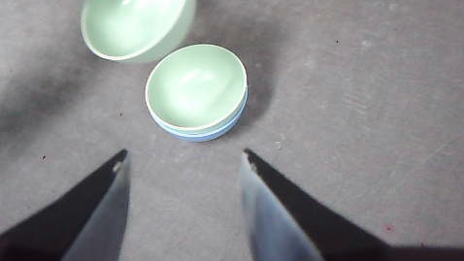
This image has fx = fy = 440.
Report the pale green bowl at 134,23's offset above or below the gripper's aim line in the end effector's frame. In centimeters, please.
6.9cm down
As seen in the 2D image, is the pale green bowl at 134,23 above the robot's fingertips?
yes
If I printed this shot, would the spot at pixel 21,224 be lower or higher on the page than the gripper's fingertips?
lower
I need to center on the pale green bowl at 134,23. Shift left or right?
left
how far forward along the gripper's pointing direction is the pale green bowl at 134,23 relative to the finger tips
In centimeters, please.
43.8cm
